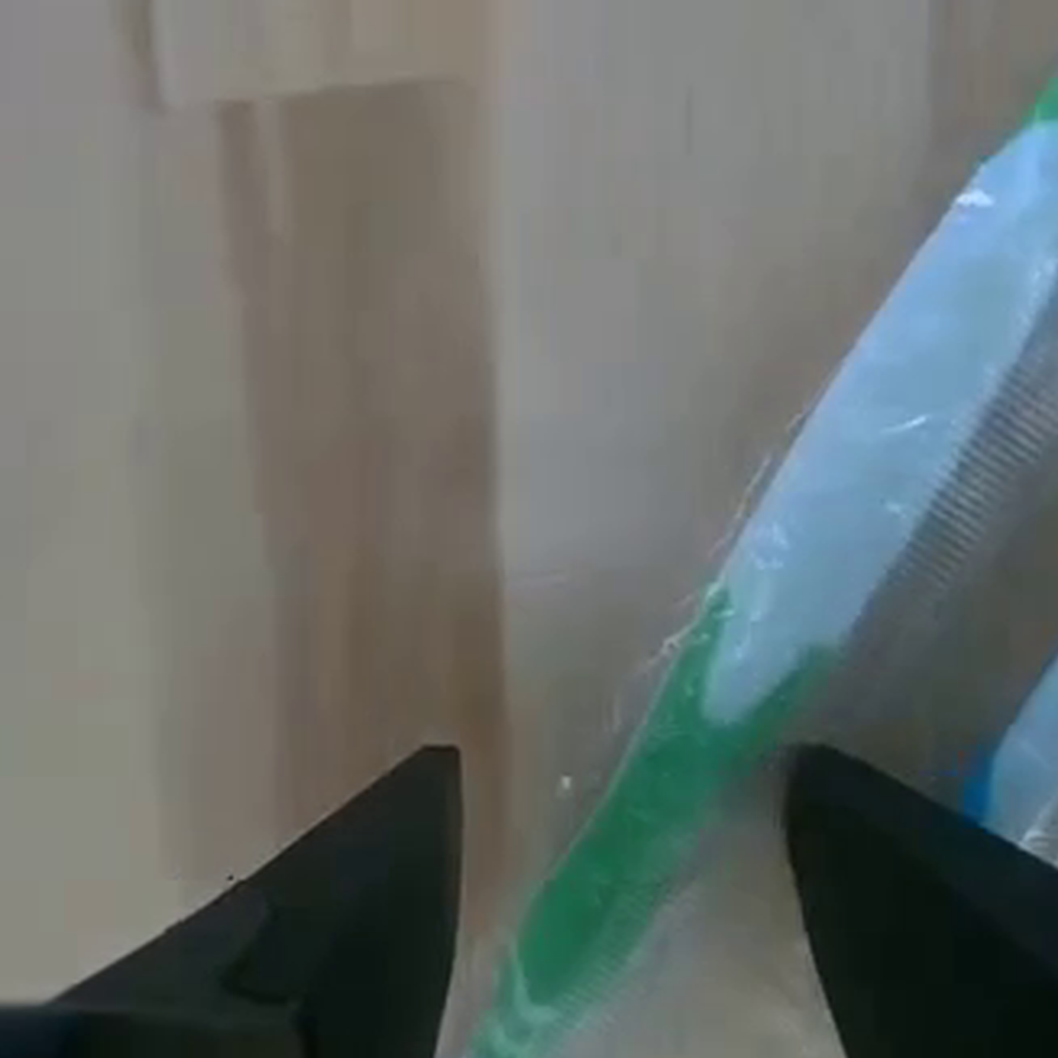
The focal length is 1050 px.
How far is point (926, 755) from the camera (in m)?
0.10
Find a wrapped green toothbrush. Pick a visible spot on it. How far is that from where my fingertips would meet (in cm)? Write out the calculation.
Where the fingertips would meet: at (647, 775), depth ≈ 11.0 cm
Wrapped green toothbrush: at (807, 616), depth ≈ 10.0 cm
Forward = object depth − fingertip depth = 10.0 − 11.0 = -1.0 cm
Right of the fingertips ≈ 1.4 cm
Down from the fingertips ≈ -1.7 cm
Distance = √(forward² + right² + down²) = √((-1.0)² + 1.4² + (-1.7)²) = 2.4 cm
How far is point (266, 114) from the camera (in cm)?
10.6
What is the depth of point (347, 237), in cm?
10.6
